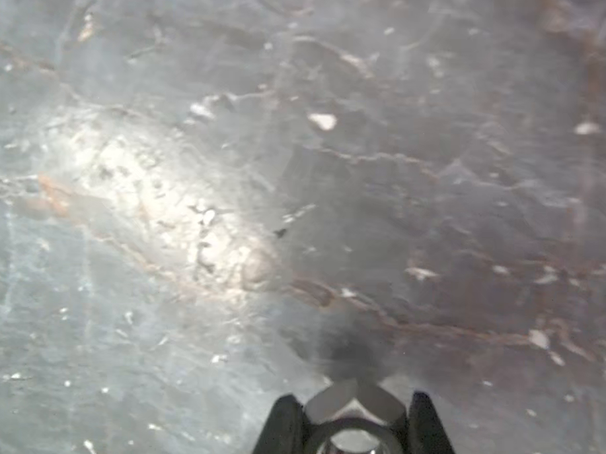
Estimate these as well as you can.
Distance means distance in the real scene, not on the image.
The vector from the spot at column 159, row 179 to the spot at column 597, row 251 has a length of 10 centimetres.
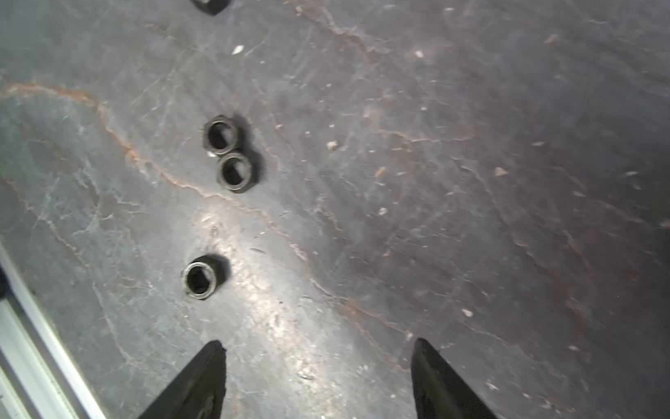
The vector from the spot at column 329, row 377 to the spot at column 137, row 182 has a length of 16 centimetres.
